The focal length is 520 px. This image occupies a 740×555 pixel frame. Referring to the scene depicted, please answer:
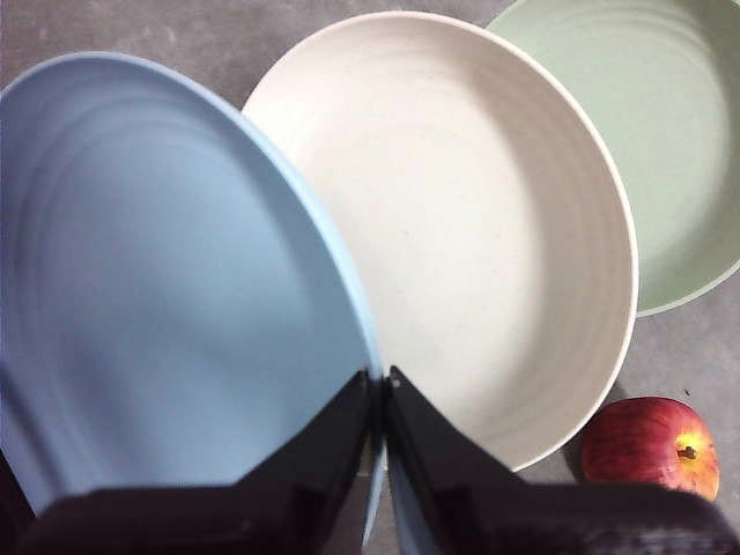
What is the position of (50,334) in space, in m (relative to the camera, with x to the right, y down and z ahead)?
(-0.125, 0.022, 0.201)

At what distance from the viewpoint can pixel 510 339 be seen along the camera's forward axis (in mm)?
219

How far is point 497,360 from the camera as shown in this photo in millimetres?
223

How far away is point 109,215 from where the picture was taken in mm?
172

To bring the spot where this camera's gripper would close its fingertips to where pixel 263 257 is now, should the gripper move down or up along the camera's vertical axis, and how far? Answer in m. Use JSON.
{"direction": "up", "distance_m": 0.033}

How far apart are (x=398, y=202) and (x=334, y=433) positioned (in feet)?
0.497

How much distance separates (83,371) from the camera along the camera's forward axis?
19.9 cm

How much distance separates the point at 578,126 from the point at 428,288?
0.302 feet

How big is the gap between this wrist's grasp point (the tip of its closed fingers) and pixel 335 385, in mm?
20

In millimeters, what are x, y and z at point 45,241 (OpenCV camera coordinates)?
(-120, -13, 189)

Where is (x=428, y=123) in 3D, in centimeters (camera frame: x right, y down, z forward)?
(2.1, -6.4, 21.8)

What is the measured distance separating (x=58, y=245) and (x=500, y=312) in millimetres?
170

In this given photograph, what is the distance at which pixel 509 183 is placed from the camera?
20.9 centimetres

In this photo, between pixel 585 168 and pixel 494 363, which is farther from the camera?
pixel 494 363

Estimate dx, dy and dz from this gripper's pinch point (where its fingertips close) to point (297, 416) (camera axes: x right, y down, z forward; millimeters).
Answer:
(-24, 15, 24)

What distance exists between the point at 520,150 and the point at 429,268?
6.3 cm

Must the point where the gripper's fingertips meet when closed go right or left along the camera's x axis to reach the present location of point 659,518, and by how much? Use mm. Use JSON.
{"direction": "right", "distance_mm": 28}

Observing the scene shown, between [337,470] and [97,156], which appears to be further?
[97,156]

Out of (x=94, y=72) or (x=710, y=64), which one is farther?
(x=710, y=64)

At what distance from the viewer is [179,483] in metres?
0.180

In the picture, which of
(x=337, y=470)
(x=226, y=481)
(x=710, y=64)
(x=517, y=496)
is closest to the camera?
(x=517, y=496)

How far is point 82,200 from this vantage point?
17.5cm

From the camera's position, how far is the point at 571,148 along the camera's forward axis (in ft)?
0.600

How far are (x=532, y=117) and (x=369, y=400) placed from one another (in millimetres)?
129

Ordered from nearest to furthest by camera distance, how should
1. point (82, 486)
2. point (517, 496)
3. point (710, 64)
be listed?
point (517, 496) → point (82, 486) → point (710, 64)

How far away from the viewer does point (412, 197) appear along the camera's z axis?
0.230 m

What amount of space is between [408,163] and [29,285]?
0.513ft
